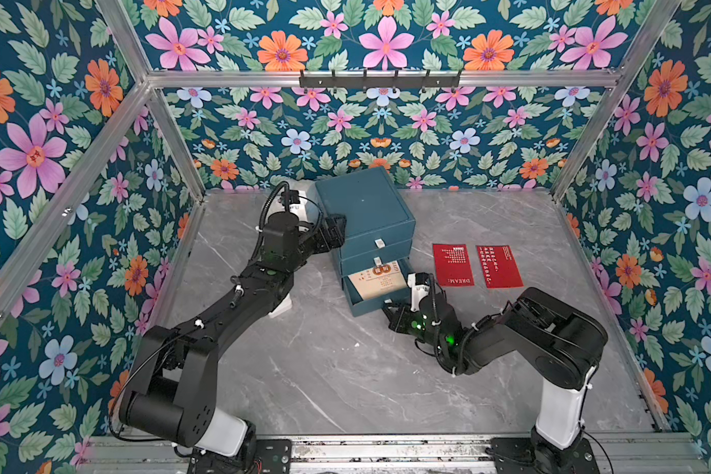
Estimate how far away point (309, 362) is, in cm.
88.4
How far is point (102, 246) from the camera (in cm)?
83.0
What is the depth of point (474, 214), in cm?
116.8
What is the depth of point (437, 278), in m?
1.018
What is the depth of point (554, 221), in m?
1.156
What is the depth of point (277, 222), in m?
0.680
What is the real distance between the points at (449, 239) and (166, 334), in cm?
82.2
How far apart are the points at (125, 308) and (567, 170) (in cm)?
129.3
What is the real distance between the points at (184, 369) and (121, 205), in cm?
61.3
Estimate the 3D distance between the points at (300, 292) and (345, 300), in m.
0.124
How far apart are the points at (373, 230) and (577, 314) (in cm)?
43.0
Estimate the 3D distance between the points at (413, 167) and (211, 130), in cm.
61.4
